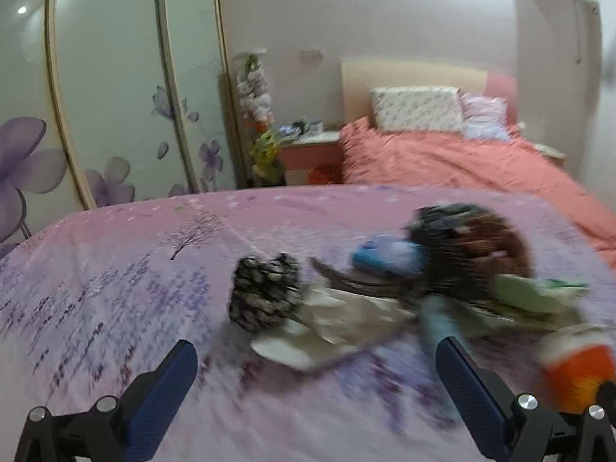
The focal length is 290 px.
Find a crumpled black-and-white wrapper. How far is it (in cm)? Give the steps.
Pixel: (263, 293)
Endpoints: (262, 258), (267, 329)
Apparent span = sqrt((267 - 262)^2 + (329 - 258)^2) = 71 px
Actual span ≈ 6.1 cm
Depth = focal length * actual span / apparent span = 290 * 6.1 / 71 = 24.9 cm
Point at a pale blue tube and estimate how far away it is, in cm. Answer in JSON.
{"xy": [436, 324], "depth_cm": 21.3}
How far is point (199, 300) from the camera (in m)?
0.28
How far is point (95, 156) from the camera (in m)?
0.79
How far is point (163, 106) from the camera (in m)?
1.20
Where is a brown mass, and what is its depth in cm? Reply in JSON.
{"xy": [474, 249], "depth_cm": 24.4}
